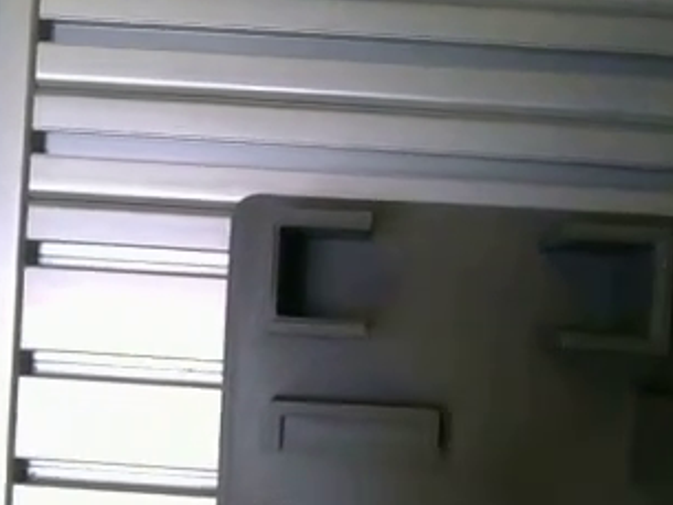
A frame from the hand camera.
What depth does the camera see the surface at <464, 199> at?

Around 12.4 inches.

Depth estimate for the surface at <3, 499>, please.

Roughly 12.0 inches from the viewpoint.

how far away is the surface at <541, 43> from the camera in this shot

I'd estimate 12.7 inches.

